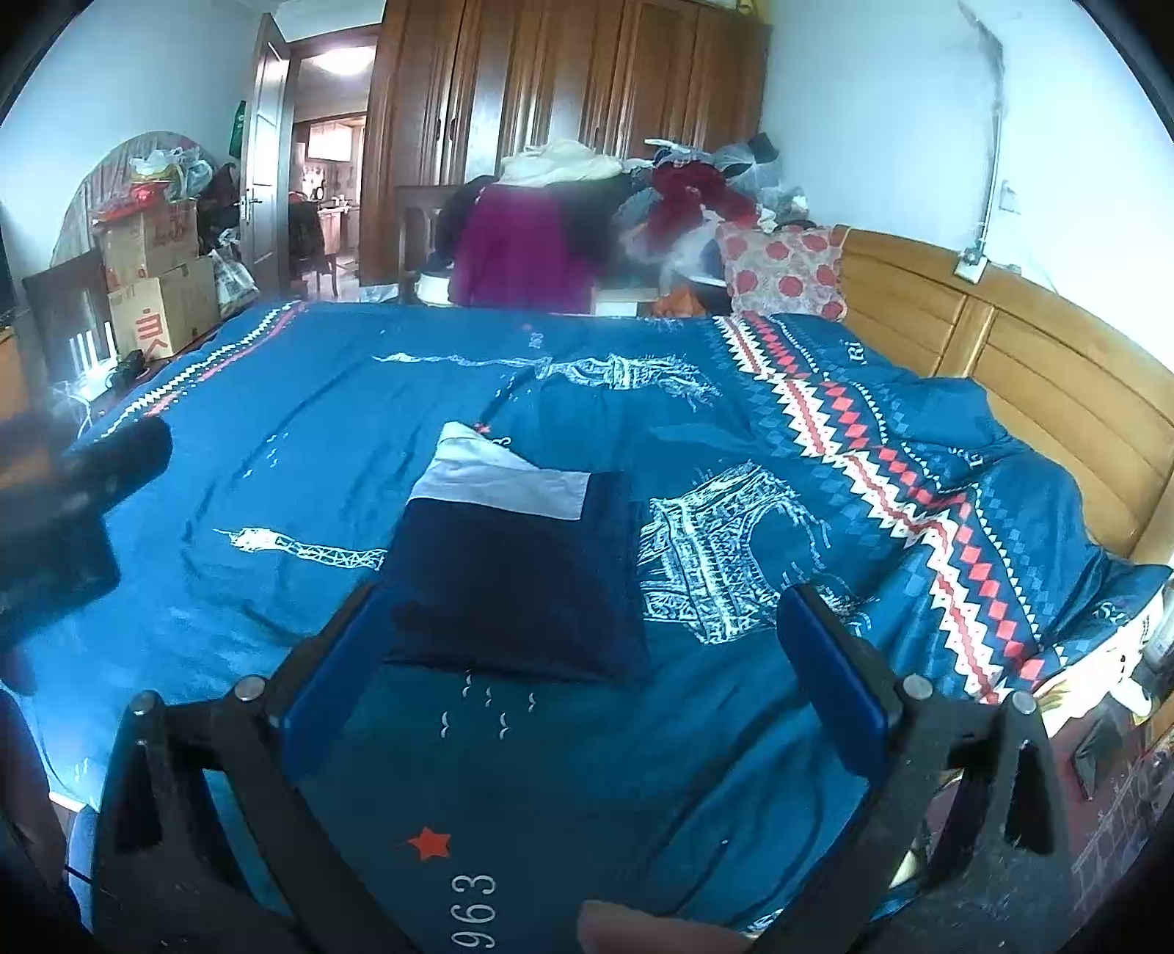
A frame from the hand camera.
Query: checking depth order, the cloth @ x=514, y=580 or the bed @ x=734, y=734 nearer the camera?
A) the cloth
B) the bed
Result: B)
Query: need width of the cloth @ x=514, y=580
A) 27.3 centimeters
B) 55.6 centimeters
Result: A)
